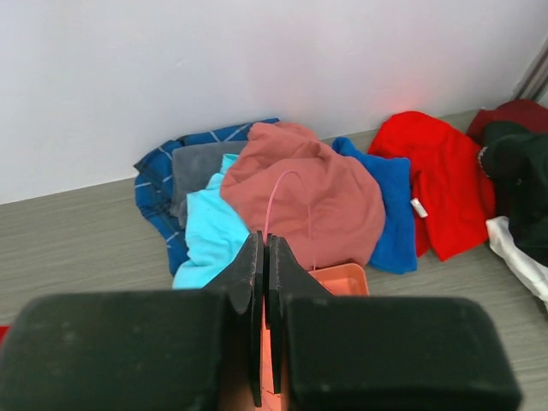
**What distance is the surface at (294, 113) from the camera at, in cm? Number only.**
54.2

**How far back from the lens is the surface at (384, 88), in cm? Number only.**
52.0

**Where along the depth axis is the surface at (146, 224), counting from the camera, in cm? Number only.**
58.0

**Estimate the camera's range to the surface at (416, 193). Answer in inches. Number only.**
18.0

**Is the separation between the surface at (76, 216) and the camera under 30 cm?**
No.

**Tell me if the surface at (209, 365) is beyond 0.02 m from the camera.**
Yes.

